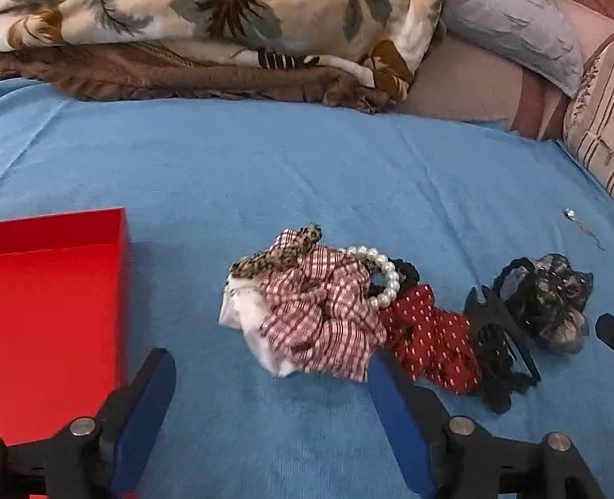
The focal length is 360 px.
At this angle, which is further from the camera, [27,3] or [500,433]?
[27,3]

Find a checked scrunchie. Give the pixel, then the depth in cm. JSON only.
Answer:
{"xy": [322, 319], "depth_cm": 18.5}

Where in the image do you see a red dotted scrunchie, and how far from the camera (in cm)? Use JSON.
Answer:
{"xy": [432, 343], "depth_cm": 20.1}

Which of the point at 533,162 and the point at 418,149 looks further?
the point at 533,162

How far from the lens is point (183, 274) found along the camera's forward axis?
9.55 inches

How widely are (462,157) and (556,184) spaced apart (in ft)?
0.64

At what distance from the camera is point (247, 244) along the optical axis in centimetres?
27.3

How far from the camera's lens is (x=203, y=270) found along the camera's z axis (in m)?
0.25

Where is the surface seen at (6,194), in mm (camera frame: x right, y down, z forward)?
(-296, -58, 258)

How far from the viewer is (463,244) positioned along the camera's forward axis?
1.055 feet

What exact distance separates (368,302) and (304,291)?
41 mm

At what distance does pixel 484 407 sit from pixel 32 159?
19.16 inches

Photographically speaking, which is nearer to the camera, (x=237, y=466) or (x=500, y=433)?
(x=237, y=466)

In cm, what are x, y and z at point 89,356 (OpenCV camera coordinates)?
(-13.0, 6.5, 18.0)

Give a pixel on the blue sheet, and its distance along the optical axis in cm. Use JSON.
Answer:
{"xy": [275, 174], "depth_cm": 34.3}

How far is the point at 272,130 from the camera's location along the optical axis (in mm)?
406

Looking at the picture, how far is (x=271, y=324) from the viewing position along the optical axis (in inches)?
6.92

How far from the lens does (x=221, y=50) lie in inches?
16.28

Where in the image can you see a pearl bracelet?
(383, 276)

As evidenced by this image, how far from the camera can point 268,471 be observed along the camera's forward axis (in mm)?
162

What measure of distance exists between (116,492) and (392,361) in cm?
8.3
